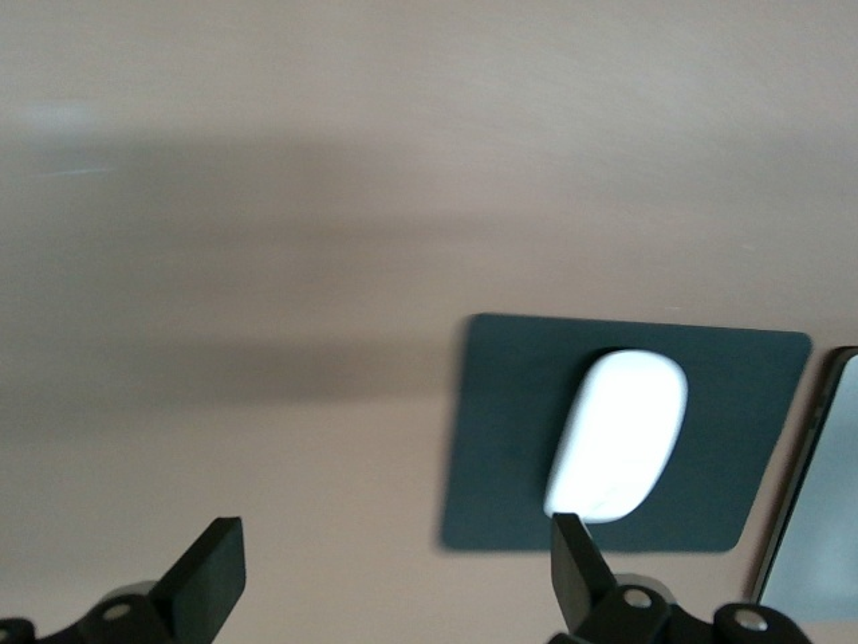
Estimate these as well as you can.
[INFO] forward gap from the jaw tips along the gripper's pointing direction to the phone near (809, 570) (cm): 18.0
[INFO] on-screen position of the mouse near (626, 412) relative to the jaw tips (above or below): above
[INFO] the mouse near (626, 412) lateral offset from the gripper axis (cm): 11.2 right
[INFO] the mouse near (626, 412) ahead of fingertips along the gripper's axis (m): 0.111
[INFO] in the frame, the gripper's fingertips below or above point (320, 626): above
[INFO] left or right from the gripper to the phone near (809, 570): right
